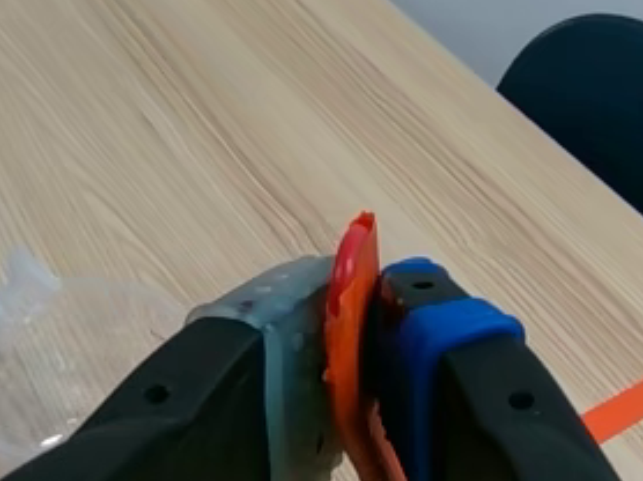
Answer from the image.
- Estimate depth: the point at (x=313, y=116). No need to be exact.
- Approx. 65 centimetres.
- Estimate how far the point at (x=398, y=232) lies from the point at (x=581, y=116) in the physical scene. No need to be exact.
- Approx. 19 centimetres.
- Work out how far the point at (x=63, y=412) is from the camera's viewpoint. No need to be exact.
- Approx. 45 centimetres.
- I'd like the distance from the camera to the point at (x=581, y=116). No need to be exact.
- Approx. 66 centimetres.
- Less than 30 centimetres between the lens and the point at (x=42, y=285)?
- No.
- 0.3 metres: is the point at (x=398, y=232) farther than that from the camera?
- Yes.
